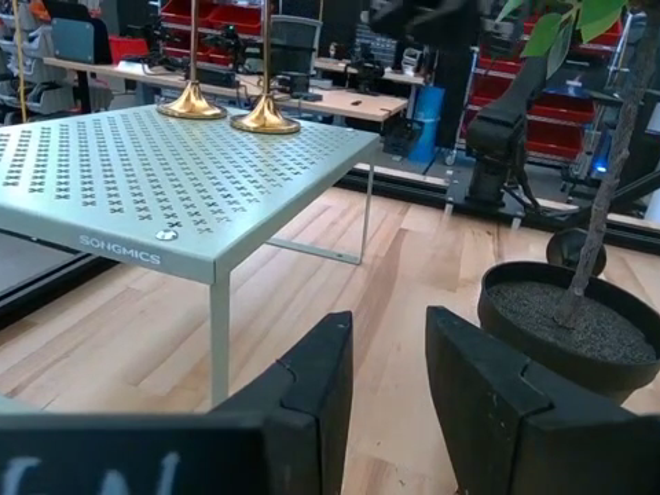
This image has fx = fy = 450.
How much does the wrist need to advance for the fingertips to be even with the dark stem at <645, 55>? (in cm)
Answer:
Approx. 15.5 centimeters
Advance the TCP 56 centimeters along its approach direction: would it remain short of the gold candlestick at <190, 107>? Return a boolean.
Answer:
False
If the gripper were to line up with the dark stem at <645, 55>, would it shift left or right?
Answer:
Right
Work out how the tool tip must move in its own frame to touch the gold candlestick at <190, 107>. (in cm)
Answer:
Left by 16.5 centimeters; up by 4.0 centimeters; forward by 34.5 centimeters
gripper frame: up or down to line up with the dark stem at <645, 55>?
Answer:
Up
